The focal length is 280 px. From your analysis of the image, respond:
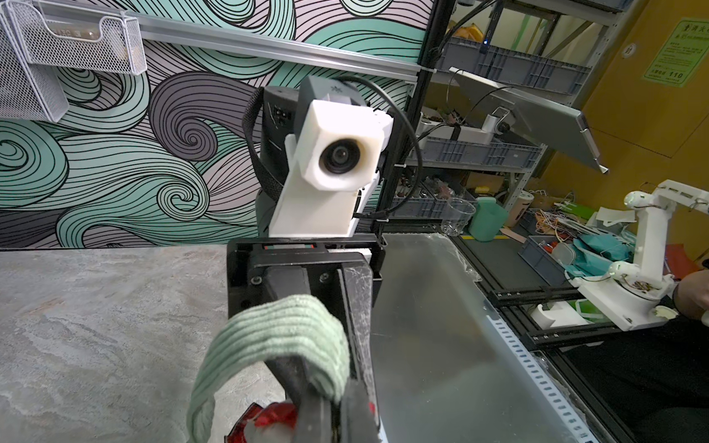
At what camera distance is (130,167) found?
58.1 centimetres

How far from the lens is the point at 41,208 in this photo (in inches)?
22.20

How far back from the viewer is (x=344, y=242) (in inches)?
7.14

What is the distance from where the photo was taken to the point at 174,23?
469 millimetres

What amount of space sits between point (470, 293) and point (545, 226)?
2.346m

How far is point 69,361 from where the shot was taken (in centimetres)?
40.3

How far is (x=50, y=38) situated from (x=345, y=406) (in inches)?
23.72

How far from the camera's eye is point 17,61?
378mm

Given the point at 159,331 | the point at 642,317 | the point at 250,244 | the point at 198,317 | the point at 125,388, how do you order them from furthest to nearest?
the point at 642,317 → the point at 198,317 → the point at 159,331 → the point at 125,388 → the point at 250,244

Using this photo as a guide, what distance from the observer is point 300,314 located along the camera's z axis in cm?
9.2

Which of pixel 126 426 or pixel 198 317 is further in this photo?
pixel 198 317

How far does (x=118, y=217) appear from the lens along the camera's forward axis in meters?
0.625

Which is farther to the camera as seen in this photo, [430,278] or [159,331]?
[430,278]

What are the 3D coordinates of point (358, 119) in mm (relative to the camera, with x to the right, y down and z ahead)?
(1, -42, 126)

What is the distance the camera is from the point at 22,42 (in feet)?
1.220

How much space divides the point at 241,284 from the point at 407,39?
2.054 feet

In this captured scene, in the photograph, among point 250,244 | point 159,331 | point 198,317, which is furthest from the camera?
point 198,317

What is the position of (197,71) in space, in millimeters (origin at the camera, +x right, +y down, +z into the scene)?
(-304, -269, 534)

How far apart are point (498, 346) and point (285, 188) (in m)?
0.640

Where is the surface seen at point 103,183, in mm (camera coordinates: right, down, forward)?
(-550, -78, 580)

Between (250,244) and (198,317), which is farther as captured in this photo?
(198,317)

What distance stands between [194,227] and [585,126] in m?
0.859

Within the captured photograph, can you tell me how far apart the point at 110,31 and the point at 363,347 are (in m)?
0.553
